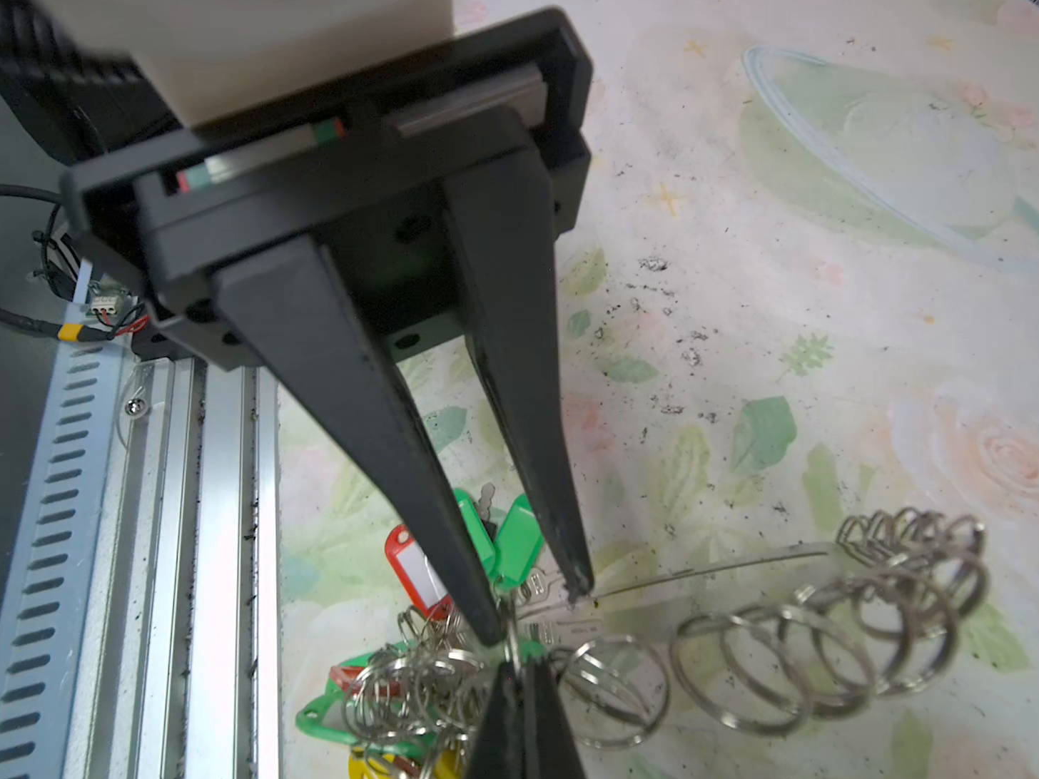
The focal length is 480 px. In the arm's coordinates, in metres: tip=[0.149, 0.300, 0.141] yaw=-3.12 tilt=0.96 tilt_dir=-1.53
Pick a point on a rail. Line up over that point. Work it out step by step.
Rail: at (222, 552)
Going straight down, the gripper lands at: (523, 688)
Error right in the image ≈ -0.151 m
Error up in the image ≈ 0.057 m
Image right, in the arm's axes = (cos(yaw), sin(yaw)) = (cos(-3.12), sin(-3.12)) = (-1.000, -0.022)
Image up, in the arm's axes = (-sin(yaw), cos(yaw)) = (0.022, -1.000)
Move = error right × image right + error up × image up = -0.151 × (-1.000, -0.022) + 0.057 × (0.022, -1.000) = (0.152, -0.054) m
Goal = tip + move = (0.149, 0.300) + (0.152, -0.054) = (0.301, 0.246) m
Length of the move = √(0.152² + (-0.054)²) = 0.161 m
Already lined up (within 0.02 m)? 0.161 ≥ 0.02, so no
